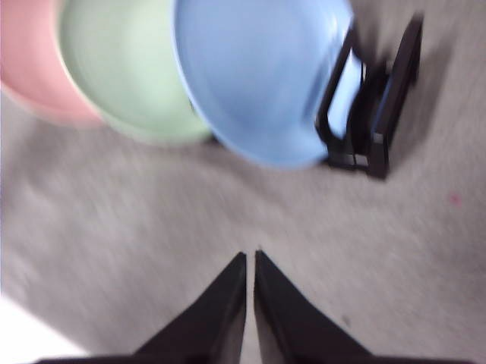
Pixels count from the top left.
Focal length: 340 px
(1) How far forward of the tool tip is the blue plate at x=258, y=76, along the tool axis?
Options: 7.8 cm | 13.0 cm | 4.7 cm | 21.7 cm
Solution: 21.7 cm
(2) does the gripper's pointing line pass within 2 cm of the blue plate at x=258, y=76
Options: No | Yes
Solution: No
